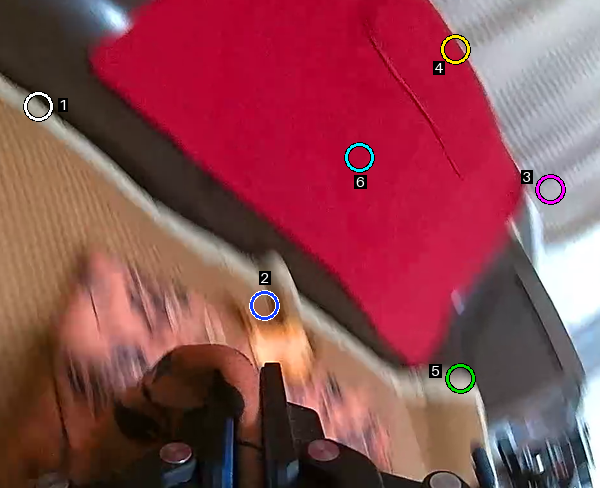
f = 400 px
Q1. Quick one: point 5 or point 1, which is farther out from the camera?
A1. Point 5

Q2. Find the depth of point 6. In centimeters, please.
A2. Approx. 57.0 cm

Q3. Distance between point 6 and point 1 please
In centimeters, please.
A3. Approx. 43.0 cm

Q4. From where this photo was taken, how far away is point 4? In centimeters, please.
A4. Approx. 60.4 cm

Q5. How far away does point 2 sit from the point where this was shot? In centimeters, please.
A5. Approx. 46.3 cm

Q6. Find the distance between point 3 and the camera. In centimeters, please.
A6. Approx. 110.7 cm

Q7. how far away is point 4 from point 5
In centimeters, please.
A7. Approx. 71.2 cm

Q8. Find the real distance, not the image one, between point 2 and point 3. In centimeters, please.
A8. Approx. 111.6 cm

